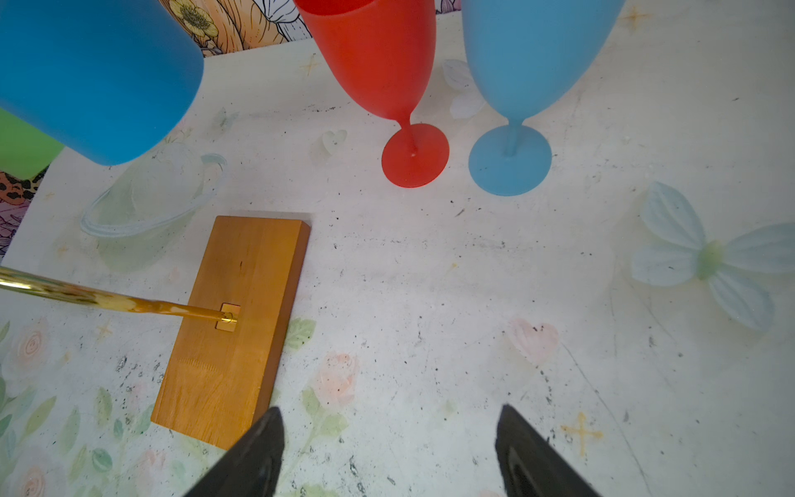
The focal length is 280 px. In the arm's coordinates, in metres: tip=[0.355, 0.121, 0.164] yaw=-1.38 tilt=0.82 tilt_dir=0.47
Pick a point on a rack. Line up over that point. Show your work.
Rack: at (108, 298)
Where the gripper would land: (439, 384)
Error right in the picture: about -0.179 m
Error up in the picture: about 0.054 m
Picture right, in the arm's axes = (cos(yaw), sin(yaw)) = (cos(-1.38), sin(-1.38)) = (0.190, -0.982)
Picture up, in the arm's axes = (-sin(yaw), cos(yaw)) = (0.982, 0.190)
Move = error right * picture right + error up * picture up = -0.179 * (0.190, -0.982) + 0.054 * (0.982, 0.190) = (0.019, 0.186) m
New position = tip + move = (0.355, 0.121) + (0.019, 0.186) = (0.374, 0.307) m
Distance to move = sqrt(0.019^2 + 0.186^2) = 0.187 m
Already lined up (within 0.02 m)? 0.187 >= 0.02, so no
